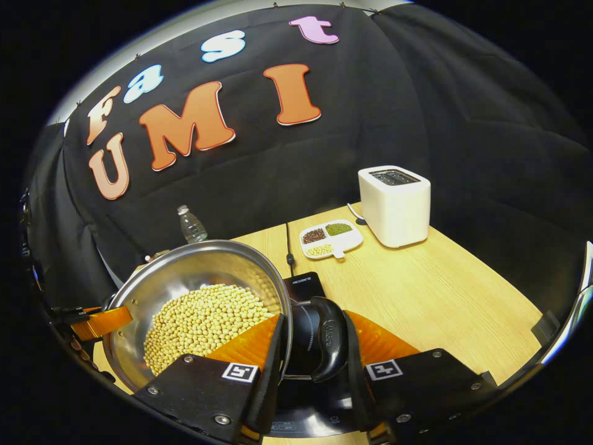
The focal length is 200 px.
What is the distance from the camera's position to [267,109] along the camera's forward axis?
62.0cm

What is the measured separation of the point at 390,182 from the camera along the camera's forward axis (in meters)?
0.41

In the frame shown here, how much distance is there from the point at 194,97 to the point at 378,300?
91.9 centimetres

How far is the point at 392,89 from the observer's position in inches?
23.19

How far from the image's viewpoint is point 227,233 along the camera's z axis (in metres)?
0.83

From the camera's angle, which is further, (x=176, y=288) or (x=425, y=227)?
(x=425, y=227)

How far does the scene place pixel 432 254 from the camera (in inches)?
13.77

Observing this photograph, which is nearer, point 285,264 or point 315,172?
point 285,264

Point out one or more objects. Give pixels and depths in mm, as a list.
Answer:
- cooktop [301,286]: 337 mm

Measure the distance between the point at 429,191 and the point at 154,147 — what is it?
3.062ft

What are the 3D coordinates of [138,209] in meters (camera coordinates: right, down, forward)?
(-0.719, -0.073, 0.690)

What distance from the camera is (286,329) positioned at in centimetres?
11.5

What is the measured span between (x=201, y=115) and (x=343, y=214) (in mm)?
681

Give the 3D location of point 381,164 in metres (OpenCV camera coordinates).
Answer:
(0.353, -0.281, 0.751)

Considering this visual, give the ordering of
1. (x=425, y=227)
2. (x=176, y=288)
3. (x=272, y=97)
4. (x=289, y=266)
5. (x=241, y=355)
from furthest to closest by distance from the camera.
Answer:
(x=272, y=97) → (x=289, y=266) → (x=425, y=227) → (x=176, y=288) → (x=241, y=355)

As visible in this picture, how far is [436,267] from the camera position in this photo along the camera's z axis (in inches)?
12.34

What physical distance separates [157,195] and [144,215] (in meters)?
0.14

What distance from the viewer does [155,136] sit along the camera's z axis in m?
0.58
